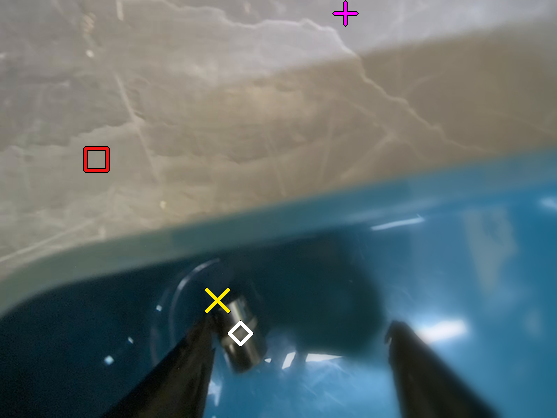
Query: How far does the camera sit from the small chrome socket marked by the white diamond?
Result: From the look of it, the small chrome socket marked by the white diamond is 9.8 cm from the camera.
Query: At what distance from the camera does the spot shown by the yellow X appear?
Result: From the viewpoint of this photo, the spot shown by the yellow X is 10.7 cm away.
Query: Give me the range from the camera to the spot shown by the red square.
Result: The spot shown by the red square has a depth from the camera of 11.5 cm.
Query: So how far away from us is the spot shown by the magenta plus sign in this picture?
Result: From where the picture was taken, the spot shown by the magenta plus sign is about 9.7 cm away.
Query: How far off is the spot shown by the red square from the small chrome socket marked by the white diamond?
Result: Measured point to point, the small chrome socket marked by the white diamond and the spot shown by the red square are 9.9 cm apart.
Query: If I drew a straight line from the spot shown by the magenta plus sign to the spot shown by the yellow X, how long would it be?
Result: Straight-line distance, the spot shown by the magenta plus sign to the spot shown by the yellow X: 13.0 cm.
